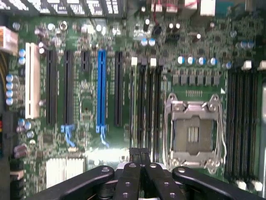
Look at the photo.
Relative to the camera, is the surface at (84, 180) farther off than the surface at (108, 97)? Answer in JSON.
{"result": false}

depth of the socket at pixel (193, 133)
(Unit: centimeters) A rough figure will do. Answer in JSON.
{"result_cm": 21}

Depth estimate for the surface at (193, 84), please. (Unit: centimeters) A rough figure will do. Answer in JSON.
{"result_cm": 20}

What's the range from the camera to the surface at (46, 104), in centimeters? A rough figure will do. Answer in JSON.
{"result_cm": 20}

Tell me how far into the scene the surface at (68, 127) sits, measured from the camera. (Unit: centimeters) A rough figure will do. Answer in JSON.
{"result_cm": 19}

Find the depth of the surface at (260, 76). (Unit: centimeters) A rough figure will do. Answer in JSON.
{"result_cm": 21}

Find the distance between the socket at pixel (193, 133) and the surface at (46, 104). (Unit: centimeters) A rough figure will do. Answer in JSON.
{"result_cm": 19}

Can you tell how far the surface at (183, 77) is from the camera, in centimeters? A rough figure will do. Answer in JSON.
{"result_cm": 20}

